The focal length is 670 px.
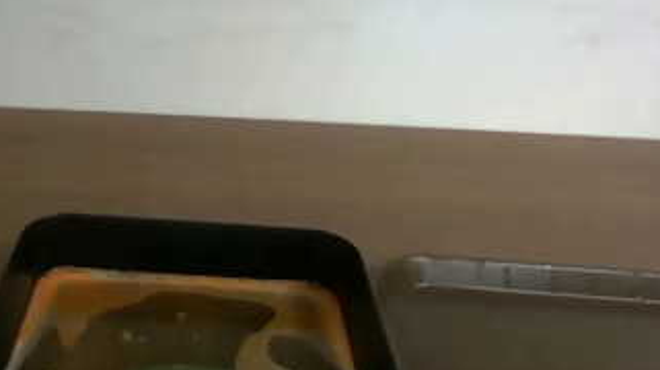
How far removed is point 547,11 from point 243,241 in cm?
41.3

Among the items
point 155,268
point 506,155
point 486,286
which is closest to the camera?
point 155,268

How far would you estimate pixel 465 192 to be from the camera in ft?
1.877

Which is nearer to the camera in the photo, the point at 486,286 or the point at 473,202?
the point at 486,286

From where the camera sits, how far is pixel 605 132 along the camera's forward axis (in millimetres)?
730

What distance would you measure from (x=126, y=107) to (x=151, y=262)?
26.9 centimetres

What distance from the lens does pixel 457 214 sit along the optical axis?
53.3cm

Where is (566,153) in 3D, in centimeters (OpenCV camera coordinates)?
(22.0, -2.9, 67.8)

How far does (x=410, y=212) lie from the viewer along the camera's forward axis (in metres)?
0.525

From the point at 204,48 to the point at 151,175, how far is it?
14.8cm

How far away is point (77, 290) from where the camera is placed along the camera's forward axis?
0.360 m

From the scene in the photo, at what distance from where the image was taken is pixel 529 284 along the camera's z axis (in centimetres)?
45.5

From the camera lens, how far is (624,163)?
0.678m

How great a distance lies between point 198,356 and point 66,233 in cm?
10.9

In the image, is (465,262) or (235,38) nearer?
(465,262)

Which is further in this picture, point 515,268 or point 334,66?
point 334,66

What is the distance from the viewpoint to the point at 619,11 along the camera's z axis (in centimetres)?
67.2

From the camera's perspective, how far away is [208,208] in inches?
19.00

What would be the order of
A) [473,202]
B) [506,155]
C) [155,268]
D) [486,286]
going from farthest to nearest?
[506,155], [473,202], [486,286], [155,268]

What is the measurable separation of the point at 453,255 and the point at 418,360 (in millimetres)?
124

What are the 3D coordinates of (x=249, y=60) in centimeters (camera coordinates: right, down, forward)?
(-7.5, -11.4, 61.4)

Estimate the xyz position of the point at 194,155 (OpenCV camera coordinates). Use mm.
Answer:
(-115, -25, 554)

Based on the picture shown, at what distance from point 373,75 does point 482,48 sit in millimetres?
104
